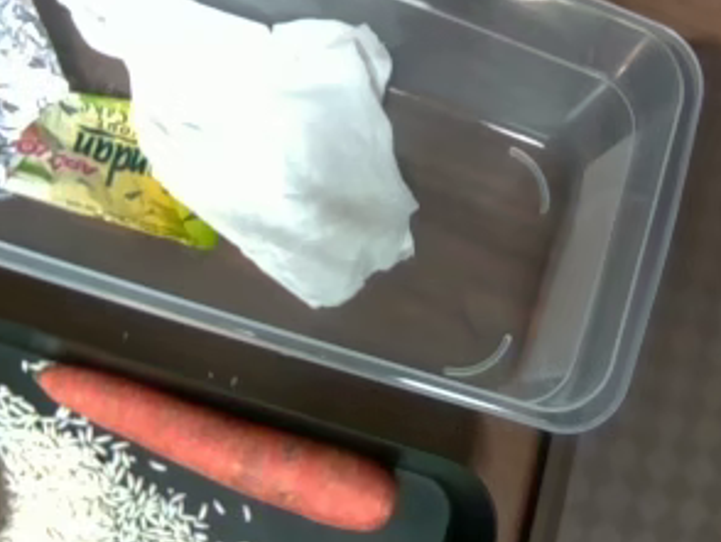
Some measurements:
[request] The length of the carrot at <266, 462> is what in m? Round it. Number only.
[reply] 0.13
[request] how wide the carrot at <266, 462> is in m? Round it. Number only.
[reply] 0.02
[request] Tell me how far it is between the carrot at <266, 462> and the white tissue at <258, 121>. Give it in m. Round it. Number only.
[reply] 0.12
[request] What's the distance from my viewpoint to the carrot at <266, 462> in m? Round it. Number only.
[reply] 0.28
[request] Tell me how far into the scene the yellow-green packet at <79, 170> sits, measured from the camera. Give it in m. Round it. Number only.
[reply] 0.29
